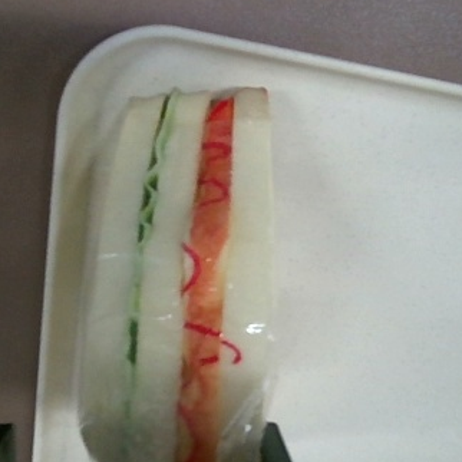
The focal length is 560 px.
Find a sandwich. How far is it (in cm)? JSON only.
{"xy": [177, 326], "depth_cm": 13.3}
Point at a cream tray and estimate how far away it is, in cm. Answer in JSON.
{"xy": [435, 297], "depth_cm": 21.7}
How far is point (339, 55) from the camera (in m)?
0.185
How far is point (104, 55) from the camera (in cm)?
18.2
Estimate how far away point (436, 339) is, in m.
0.223
